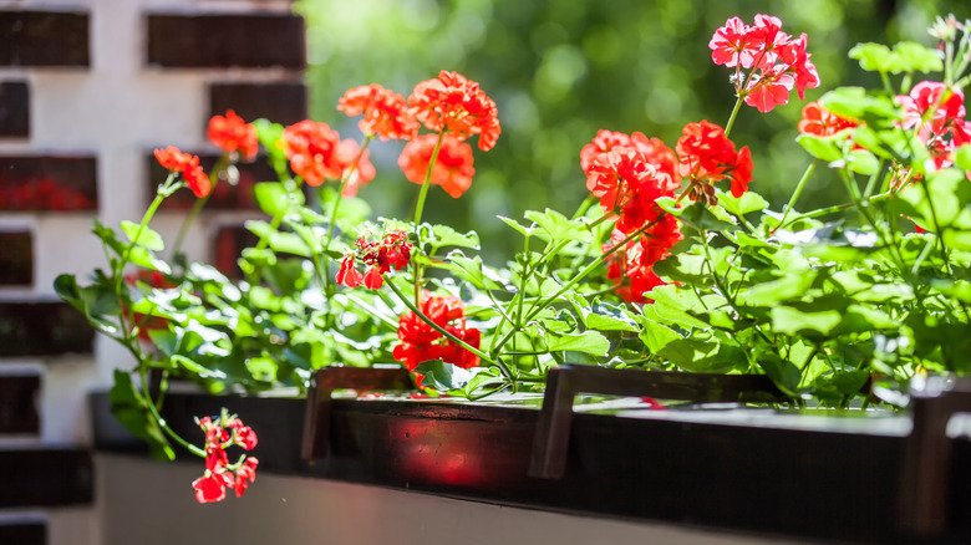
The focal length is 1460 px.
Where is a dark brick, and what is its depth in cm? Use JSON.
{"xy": [225, 41], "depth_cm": 187.5}
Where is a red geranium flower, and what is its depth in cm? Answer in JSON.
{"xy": [764, 61], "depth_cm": 132.4}
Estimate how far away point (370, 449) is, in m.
1.311
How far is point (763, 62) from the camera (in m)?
1.326
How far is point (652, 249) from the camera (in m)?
1.312
